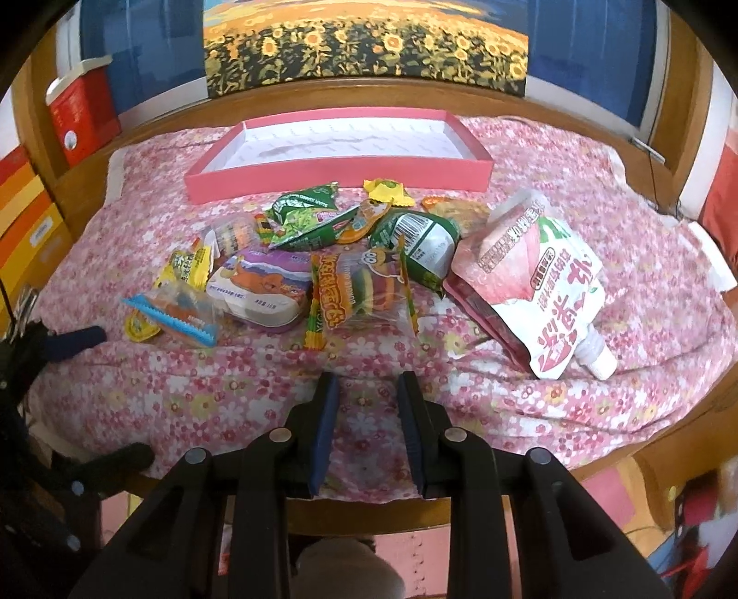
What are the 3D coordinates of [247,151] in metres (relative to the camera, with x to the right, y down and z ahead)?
(-0.151, -0.195, 0.289)

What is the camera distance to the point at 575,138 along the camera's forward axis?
29.6 centimetres

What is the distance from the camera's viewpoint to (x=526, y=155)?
0.921 feet

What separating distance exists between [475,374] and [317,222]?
0.386 ft

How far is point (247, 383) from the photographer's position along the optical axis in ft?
0.364

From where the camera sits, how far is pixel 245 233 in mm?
161

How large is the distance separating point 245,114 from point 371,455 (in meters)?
0.420

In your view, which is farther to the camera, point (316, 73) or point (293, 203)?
point (316, 73)

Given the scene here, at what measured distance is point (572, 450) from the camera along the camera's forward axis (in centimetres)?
9.2

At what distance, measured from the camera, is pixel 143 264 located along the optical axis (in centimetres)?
17.0

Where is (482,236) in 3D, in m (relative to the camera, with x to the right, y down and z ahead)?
(0.052, -0.033, 0.120)

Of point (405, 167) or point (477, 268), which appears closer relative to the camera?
point (477, 268)

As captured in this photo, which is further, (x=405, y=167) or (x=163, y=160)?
(x=163, y=160)

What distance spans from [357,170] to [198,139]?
0.900 ft

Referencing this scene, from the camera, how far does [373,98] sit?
11.92 inches

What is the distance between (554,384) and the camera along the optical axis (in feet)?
0.349

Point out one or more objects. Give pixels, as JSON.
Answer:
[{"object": "sunflower painting", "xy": [365, 46]}]

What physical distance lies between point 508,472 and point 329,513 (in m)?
0.071
